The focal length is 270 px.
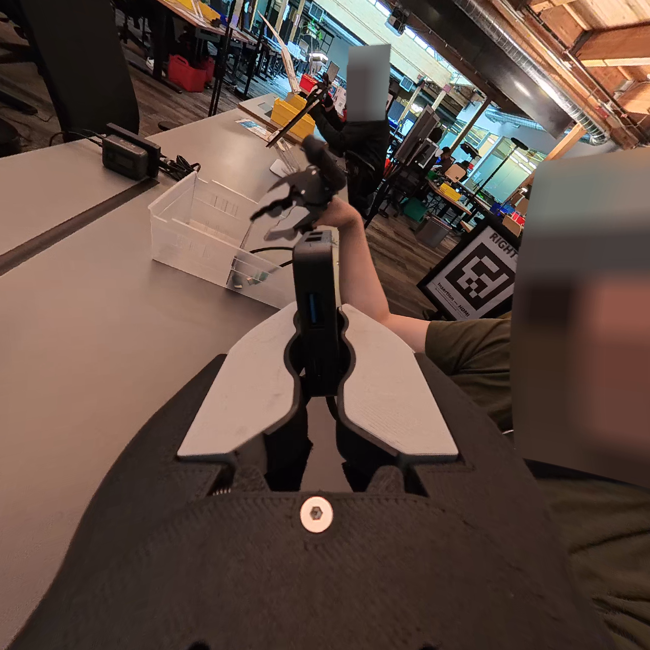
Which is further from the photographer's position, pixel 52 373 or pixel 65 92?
pixel 65 92

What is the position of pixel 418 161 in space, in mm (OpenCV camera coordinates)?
(1321, -2308, 3862)

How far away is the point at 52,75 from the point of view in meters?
0.653

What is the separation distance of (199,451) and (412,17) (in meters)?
7.449

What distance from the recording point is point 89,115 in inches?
30.79

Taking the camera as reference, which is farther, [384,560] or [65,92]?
[65,92]

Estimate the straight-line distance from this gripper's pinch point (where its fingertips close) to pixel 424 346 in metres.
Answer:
0.410

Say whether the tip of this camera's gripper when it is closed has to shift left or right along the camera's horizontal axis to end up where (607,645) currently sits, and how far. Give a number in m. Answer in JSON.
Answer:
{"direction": "right", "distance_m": 0.041}

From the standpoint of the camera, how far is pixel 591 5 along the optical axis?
3.803 metres

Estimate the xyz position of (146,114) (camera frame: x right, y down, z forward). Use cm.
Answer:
(-168.4, -198.0, 256.7)

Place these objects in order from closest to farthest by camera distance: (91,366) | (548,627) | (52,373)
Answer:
(548,627), (52,373), (91,366)

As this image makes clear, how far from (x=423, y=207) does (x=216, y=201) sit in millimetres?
5142

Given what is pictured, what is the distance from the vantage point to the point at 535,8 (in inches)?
160.22

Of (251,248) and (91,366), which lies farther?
(251,248)

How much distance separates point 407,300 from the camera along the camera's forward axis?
263.3 cm

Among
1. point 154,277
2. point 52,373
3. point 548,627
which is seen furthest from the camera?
point 154,277

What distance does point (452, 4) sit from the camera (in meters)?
4.305

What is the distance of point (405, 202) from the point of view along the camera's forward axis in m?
4.859

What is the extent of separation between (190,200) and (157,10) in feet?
14.128

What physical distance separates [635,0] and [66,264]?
253.65 inches

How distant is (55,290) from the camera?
0.371 meters

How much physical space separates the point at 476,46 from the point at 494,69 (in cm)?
51.2

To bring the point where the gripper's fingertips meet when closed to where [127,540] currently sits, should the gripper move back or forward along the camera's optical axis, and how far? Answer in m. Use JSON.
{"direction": "back", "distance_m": 0.094}

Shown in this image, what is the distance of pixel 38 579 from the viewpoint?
21.5 cm

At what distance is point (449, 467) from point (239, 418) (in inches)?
2.06

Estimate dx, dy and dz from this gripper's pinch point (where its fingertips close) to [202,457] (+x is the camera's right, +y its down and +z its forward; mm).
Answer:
(-28, 40, -81)

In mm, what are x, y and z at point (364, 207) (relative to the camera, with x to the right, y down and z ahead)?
(322, -972, 2247)
